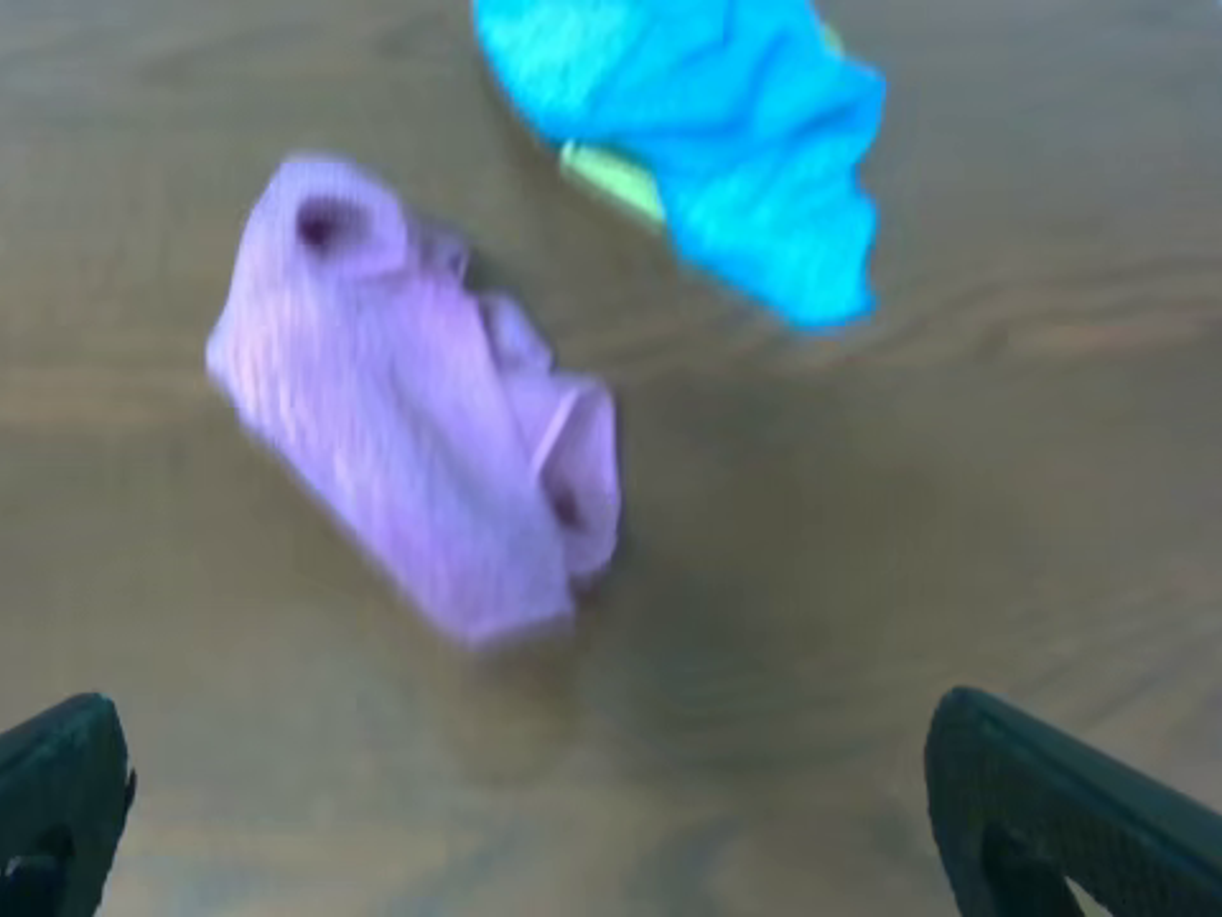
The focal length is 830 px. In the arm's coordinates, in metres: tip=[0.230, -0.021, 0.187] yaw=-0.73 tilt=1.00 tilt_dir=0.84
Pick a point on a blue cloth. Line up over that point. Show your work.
Blue cloth: pixel (703, 85)
Where the gripper would land: (508, 900)
Gap right in the image ≈ 0.085 m
Gap up in the image ≈ 0.323 m
Image right, in the arm's axes = (cos(yaw), sin(yaw)) = (cos(-0.73), sin(-0.73)) = (0.745, -0.667)
Image up, in the arm's axes = (-sin(yaw), cos(yaw)) = (0.667, 0.745)
Move = gap right × image right + gap up × image up = 0.085 × (0.745, -0.667) + 0.323 × (0.667, 0.745) = (0.279, 0.184) m
New position = tip + move = (0.230, -0.021) + (0.279, 0.184) = (0.509, 0.163) m
Distance to move = √(0.279² + 0.184²) = 0.334 m
Lined up before moving (within 0.02 m)? 0.334 ≥ 0.02, so no
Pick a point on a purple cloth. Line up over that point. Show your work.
Purple cloth: pixel (380, 368)
Where the gripper would land: (508, 900)
Gap right in the image ≈ -0.048 m
Gap up in the image ≈ 0.166 m
Image right, in the arm's axes = (cos(yaw), sin(yaw)) = (cos(-0.73), sin(-0.73)) = (0.745, -0.667)
Image up, in the arm's axes = (-sin(yaw), cos(yaw)) = (0.667, 0.745)
Move = gap right × image right + gap up × image up = -0.048 × (0.745, -0.667) + 0.166 × (0.667, 0.745) = (0.075, 0.156) m
New position = tip + move = (0.230, -0.021) + (0.075, 0.156) = (0.305, 0.135) m
Distance to move = √(0.075² + 0.156²) = 0.173 m
Lined up before moving (within 0.02 m)? 0.173 ≥ 0.02, so no
